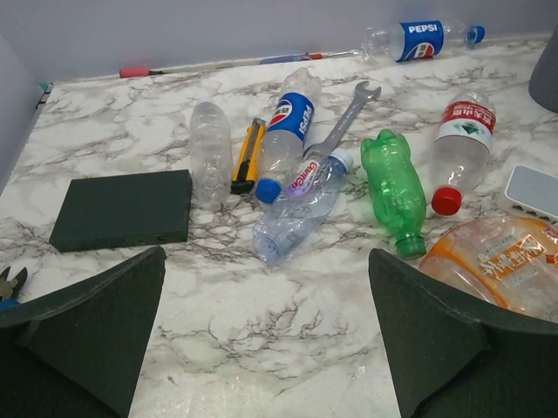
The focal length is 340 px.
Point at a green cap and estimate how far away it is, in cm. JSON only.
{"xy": [411, 247], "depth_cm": 37.7}
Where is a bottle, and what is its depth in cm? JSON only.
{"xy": [394, 183], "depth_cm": 39.5}
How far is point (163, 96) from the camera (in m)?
0.601
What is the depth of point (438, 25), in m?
0.603
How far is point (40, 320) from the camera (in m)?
0.073
